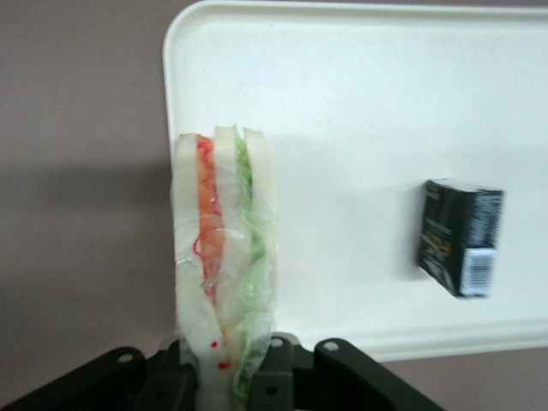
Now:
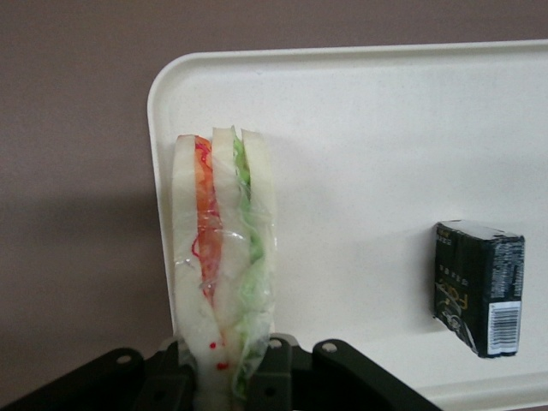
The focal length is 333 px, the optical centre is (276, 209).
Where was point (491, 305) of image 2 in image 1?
[467, 250]
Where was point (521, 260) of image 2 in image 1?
[498, 212]
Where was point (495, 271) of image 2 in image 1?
[474, 219]
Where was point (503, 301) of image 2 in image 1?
[479, 248]
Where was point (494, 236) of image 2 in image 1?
[476, 190]
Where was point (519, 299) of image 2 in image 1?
[494, 247]
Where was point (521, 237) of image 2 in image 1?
[501, 191]
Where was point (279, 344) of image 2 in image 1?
on the gripper
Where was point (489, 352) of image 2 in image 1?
[463, 292]
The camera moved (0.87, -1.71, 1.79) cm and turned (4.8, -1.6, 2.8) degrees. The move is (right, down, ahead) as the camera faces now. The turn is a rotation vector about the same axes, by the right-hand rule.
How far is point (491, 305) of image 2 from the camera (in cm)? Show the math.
Same point in image 1: (467, 250)
Lens distortion: small
Without the rotation = (467, 250) rotated by (-4.8, 1.6, -2.8) degrees = (485, 270)
Parallax in y = 270 - 305 = -35 px
Pixels from centre = 270 - 209 = 61 px
Depth = (focal length × move down - pixels from centre × move ahead) / parallax = (333 × (-1.71) - 61 × 1.79) / (-35) = (-569.43 - 109.19) / (-35) = -678.62 / (-35) = 19.4 cm
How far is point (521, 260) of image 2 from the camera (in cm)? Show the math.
Same point in image 1: (498, 212)
Lens distortion: small
Without the rotation = (498, 212) rotated by (-4.8, 1.6, -2.8) degrees = (513, 229)
Parallax in y = 229 - 260 = -31 px
Pixels from centre = 229 - 209 = 20 px
Depth = (focal length × move down - pixels from centre × move ahead) / parallax = (333 × (-1.71) - 20 × 1.79) / (-31) = (-569.43 - 35.8) / (-31) = -605.23 / (-31) = 19.5 cm
